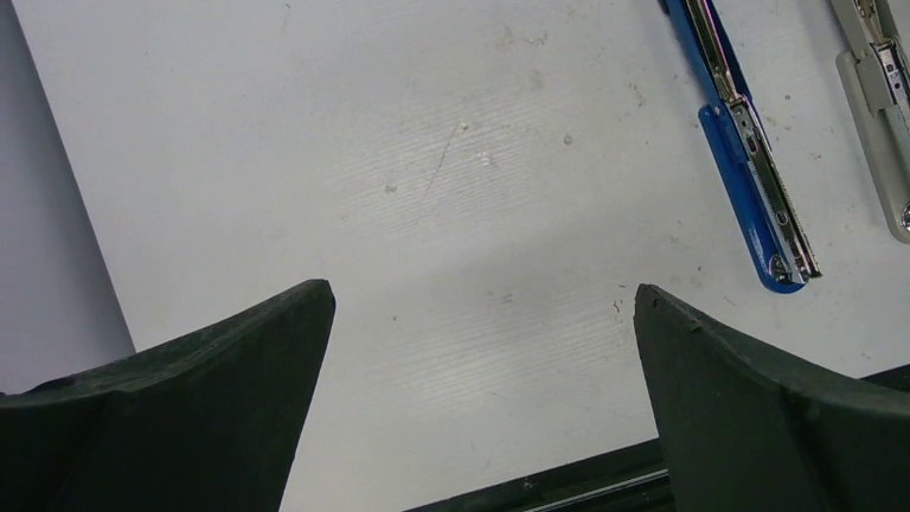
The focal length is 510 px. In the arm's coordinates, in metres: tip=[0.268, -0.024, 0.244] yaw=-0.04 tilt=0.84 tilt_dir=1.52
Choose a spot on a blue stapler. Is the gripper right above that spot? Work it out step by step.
Blue stapler: pixel (730, 120)
Spot straight below the gripper: (492, 242)
Gap right in the picture ≈ 0.165 m
Gap up in the picture ≈ 0.089 m
Picture right, in the arm's axes = (cos(yaw), sin(yaw)) = (cos(-0.04), sin(-0.04)) = (0.999, -0.040)
Picture up, in the arm's axes = (-sin(yaw), cos(yaw)) = (0.040, 0.999)
Move = gap right × picture right + gap up × picture up = 0.165 × (0.999, -0.040) + 0.089 × (0.040, 0.999) = (0.168, 0.082) m
Target = tip + move = (0.268, -0.024) + (0.168, 0.082) = (0.436, 0.058) m
Length of the move = √(0.168² + 0.082²) = 0.187 m
Lined up (within 0.02 m)? 0.187 ≥ 0.02, so no
